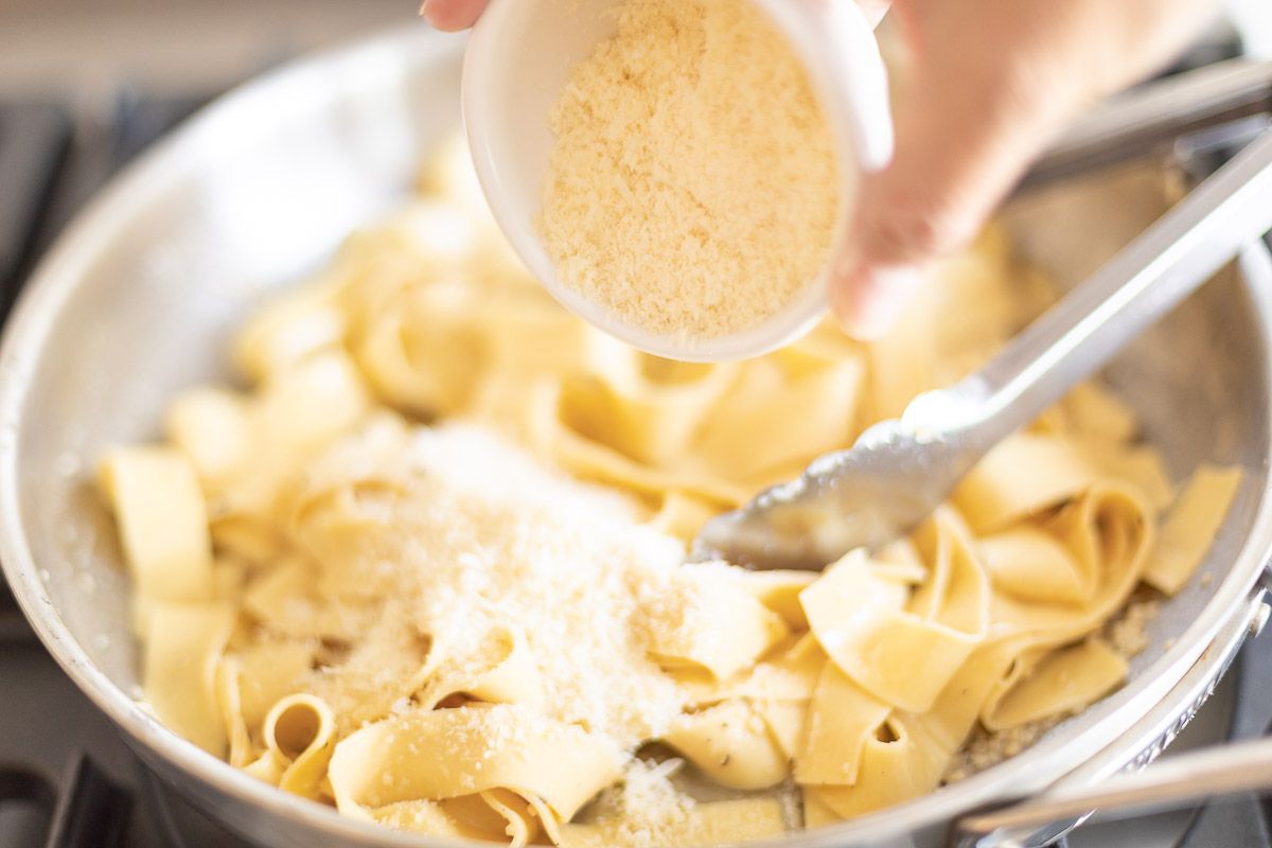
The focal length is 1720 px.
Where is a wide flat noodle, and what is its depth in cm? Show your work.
Position in the image: (471, 759)
Edges: (331, 762), (618, 757)
Size in pixels = √((618 - 331)² + (762 - 757)²) = 287 px
Real size ≈ 6.2 cm
Distance from the camera = focal length × real size / size in pixels = 1720 × 6.2 / 287 = 37.2 cm
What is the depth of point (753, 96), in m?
0.342
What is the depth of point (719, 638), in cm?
38.5
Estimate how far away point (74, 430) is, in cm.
45.5
